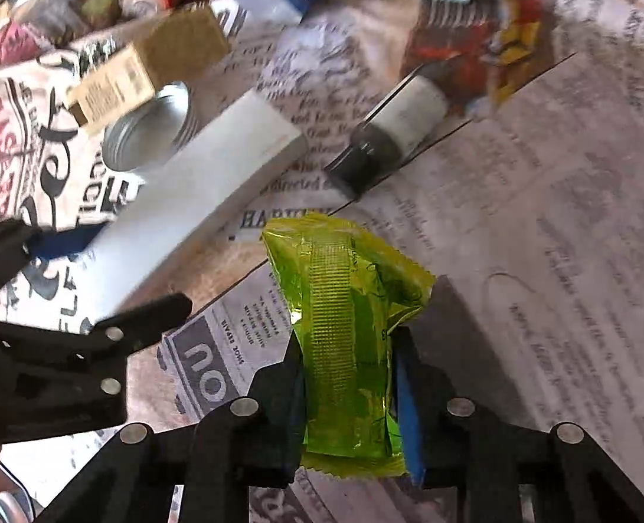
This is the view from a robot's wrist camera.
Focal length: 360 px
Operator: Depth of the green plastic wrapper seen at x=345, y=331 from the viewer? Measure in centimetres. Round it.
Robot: 9 centimetres, roughly.
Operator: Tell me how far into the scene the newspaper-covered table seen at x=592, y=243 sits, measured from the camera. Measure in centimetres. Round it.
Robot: Approximately 14 centimetres.
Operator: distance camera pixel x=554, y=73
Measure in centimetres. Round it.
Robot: I'd estimate 17 centimetres.
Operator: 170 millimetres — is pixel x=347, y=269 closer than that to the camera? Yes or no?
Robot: Yes
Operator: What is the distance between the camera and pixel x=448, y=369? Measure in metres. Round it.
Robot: Around 0.15 metres.
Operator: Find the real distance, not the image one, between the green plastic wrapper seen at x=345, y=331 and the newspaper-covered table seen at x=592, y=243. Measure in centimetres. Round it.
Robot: About 14 centimetres apart.
